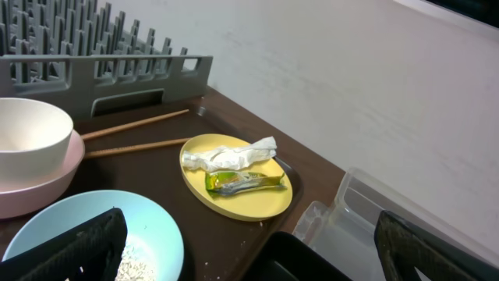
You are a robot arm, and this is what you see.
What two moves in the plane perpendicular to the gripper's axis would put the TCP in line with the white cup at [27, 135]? 241mm to the left, 39mm down
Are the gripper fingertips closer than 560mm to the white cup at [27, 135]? Yes
